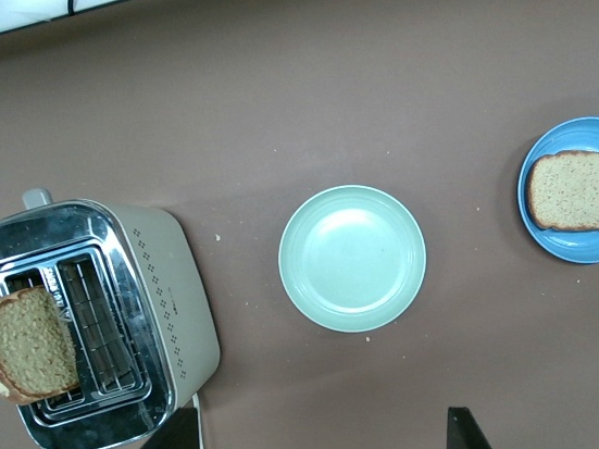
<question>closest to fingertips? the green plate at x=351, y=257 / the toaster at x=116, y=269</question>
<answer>The toaster</answer>
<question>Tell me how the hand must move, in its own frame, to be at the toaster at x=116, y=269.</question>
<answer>Left: 21.8 cm, then up: 2.9 cm, then forward: 24.6 cm</answer>
